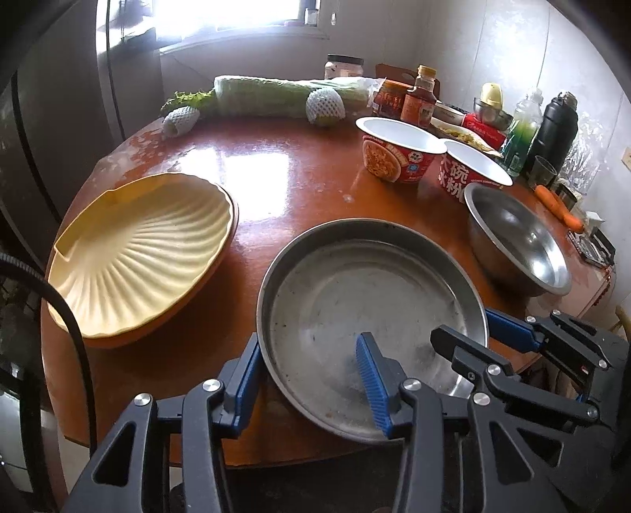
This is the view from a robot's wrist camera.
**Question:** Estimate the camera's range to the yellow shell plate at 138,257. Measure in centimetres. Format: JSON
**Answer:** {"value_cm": 13.7}

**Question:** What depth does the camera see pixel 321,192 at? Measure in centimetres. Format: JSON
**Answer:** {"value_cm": 22.6}

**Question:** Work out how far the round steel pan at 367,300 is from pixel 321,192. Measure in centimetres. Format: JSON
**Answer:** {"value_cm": 12.6}

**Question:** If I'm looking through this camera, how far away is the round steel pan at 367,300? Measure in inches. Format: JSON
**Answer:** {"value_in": 5.9}

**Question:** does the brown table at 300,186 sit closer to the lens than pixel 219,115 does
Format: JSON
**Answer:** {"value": true}

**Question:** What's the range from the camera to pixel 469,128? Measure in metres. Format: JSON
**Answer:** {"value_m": 0.430}

